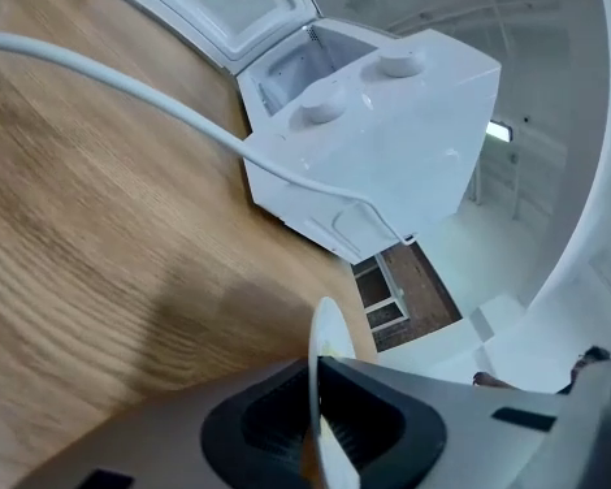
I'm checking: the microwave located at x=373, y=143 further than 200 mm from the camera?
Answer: no
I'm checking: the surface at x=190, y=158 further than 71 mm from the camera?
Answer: yes
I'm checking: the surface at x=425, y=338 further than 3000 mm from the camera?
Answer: no
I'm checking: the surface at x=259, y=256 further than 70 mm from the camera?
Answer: yes
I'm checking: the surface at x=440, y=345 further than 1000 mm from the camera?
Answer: yes
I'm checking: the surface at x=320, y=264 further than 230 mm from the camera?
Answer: yes
